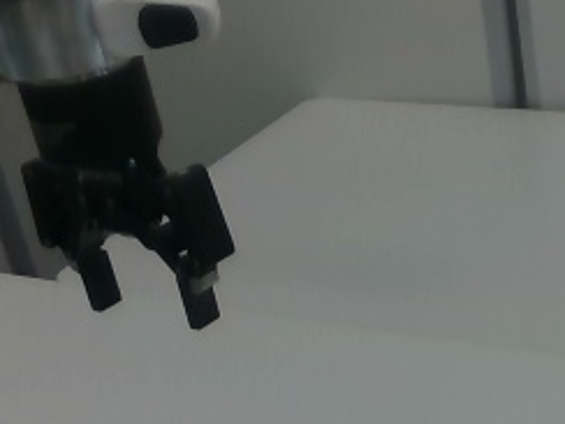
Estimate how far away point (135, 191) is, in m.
0.85
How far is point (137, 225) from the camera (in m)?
0.86
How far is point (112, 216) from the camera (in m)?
0.88
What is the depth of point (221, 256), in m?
0.86
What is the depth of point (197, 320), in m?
0.89
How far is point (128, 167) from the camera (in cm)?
84.8
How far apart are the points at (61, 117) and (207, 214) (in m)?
0.10
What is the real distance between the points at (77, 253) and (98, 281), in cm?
2.6
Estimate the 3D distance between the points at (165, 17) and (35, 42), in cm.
7.4
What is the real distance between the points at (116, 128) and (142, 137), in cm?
1.8
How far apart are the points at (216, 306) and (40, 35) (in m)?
0.19
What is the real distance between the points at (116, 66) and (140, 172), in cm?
6.3
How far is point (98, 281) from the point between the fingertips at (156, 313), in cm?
4.8
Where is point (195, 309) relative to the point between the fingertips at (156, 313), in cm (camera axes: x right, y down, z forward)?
3.4, 0.0, -3.9
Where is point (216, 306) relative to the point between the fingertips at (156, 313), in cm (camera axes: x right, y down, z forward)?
4.6, -0.2, -3.4
